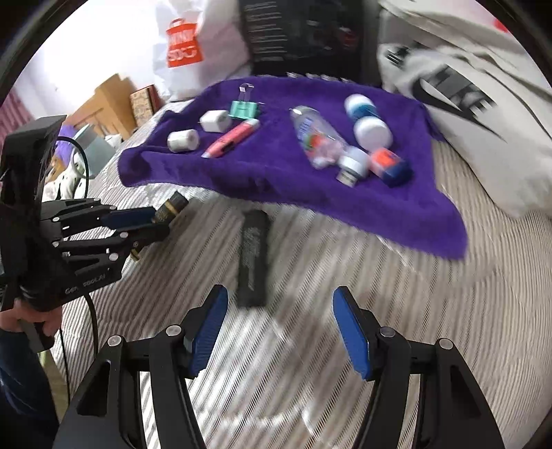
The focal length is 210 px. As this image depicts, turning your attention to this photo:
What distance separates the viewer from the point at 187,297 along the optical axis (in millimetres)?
152

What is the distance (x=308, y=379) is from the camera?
0.371 feet

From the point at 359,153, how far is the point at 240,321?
6.43 inches

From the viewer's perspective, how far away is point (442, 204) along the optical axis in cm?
11.6

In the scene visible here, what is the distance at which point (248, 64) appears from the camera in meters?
0.309

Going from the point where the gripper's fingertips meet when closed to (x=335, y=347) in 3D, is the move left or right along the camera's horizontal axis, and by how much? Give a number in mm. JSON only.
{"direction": "right", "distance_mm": 35}

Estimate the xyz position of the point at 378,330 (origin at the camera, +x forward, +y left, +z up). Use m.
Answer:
(0.074, -0.040, -0.039)

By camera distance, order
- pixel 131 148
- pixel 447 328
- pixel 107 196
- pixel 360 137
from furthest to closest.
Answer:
1. pixel 107 196
2. pixel 131 148
3. pixel 360 137
4. pixel 447 328

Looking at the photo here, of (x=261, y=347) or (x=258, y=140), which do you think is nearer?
(x=261, y=347)

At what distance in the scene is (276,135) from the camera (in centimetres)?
22.7

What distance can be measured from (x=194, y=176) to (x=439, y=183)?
0.253 m

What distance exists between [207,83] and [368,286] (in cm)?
41.9

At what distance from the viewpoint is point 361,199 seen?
13.4 cm

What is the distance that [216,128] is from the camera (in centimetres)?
24.0

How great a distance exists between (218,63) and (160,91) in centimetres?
17.5

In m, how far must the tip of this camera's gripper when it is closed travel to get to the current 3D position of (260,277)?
0.023

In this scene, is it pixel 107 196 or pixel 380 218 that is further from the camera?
pixel 107 196

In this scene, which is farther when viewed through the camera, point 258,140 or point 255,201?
point 258,140

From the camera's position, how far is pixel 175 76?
290mm

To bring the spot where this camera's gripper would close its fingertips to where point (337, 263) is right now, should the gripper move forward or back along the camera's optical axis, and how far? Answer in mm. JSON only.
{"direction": "forward", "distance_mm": 21}

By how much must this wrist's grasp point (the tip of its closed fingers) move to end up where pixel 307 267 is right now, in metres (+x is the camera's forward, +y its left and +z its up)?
(0.023, -0.018, 0.013)

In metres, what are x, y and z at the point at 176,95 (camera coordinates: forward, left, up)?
(0.344, 0.224, 0.299)

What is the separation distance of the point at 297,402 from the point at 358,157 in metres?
0.191

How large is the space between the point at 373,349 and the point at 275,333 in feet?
0.261

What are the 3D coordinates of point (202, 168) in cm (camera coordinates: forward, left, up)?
(17.9, 7.1, 6.1)

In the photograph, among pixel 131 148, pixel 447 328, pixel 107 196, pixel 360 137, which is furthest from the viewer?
pixel 107 196

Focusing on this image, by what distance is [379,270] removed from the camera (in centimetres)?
14.2
